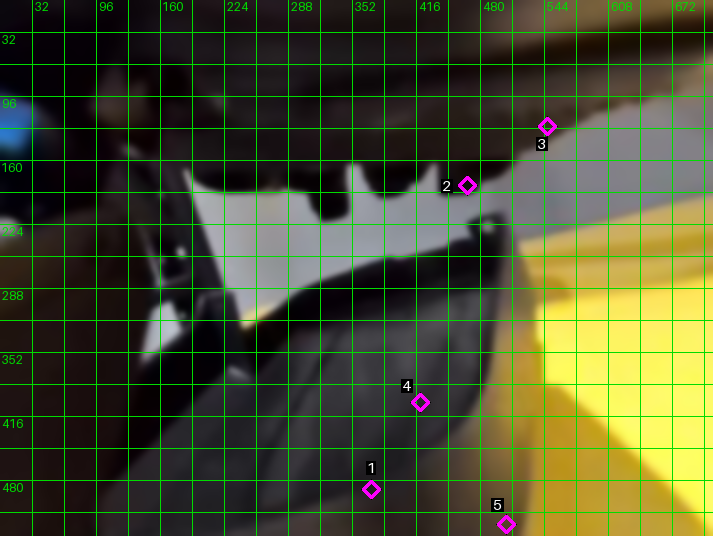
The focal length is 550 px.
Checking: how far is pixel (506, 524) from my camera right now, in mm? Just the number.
94

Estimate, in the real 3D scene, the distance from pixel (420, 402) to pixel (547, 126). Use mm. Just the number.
138

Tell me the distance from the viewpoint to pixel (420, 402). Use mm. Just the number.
198

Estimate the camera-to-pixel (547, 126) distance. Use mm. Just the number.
76

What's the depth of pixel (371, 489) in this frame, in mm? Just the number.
75

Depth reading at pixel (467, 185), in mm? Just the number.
127

